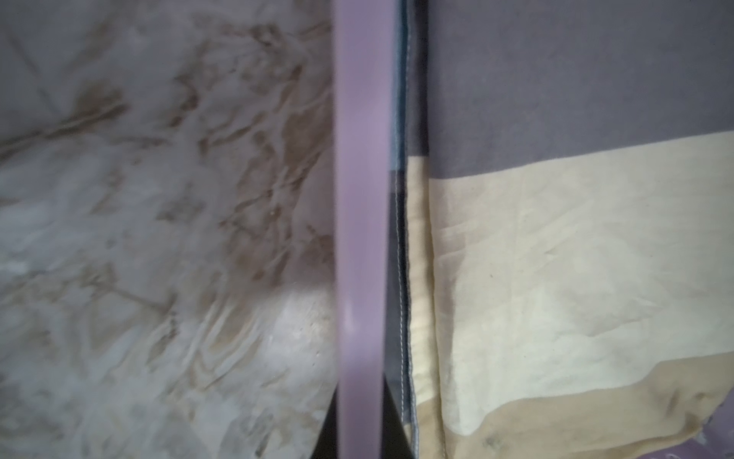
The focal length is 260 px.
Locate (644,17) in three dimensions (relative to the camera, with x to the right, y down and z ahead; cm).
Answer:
(10.5, -7.7, 9.6)

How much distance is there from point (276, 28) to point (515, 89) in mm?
93

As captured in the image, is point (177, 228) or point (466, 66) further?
point (177, 228)

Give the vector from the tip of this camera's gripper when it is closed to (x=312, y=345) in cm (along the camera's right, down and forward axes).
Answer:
(-2.7, 0.3, 3.9)

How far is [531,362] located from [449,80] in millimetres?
126

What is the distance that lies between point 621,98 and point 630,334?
0.108 meters

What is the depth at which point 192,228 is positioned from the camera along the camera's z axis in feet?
0.367

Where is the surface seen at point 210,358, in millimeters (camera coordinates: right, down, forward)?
(-76, 57, 127)

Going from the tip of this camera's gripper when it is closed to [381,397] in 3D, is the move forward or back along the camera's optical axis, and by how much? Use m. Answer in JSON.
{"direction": "back", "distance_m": 0.020}

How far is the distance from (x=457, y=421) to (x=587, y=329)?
0.251ft

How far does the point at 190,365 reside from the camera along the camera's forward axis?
0.414 feet

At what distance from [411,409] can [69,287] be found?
16.2 cm

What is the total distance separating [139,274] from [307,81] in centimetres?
10.6

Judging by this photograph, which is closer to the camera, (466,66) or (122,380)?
(466,66)

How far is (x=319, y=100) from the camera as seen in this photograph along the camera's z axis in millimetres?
108

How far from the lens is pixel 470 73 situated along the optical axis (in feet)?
0.294

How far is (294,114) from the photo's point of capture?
0.108 meters

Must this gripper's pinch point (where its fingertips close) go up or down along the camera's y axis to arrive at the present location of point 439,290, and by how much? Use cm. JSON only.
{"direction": "up", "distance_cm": 2.8}

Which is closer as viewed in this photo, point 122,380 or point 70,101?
point 70,101

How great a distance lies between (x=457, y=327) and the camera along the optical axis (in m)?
0.115

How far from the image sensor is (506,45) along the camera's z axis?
89 mm

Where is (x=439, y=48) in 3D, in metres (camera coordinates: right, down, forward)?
(0.026, -0.060, 0.088)

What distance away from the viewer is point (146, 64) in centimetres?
9.6

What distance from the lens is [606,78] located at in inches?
3.91

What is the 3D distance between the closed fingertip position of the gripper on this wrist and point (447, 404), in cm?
5.4
